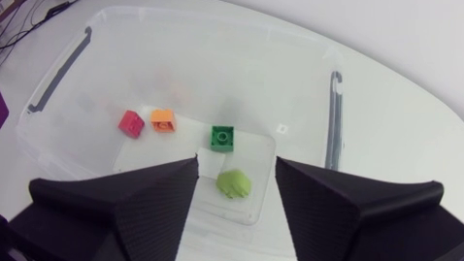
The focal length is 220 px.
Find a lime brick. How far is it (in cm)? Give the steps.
Pixel: (233, 182)
Endpoints: (215, 183), (251, 183)
Size in pixels = 251 − 215 = 36 px
Actual size ≈ 4.6 cm
Depth = focal length × actual size ÷ size in pixels = 220 × 4.6 ÷ 36 = 28.1 cm
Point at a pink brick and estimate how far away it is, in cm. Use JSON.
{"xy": [130, 123], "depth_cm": 29.4}
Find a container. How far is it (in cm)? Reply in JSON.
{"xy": [228, 29], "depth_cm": 20.5}
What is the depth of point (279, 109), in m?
0.273
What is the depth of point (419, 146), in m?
0.321
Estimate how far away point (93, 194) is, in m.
0.048
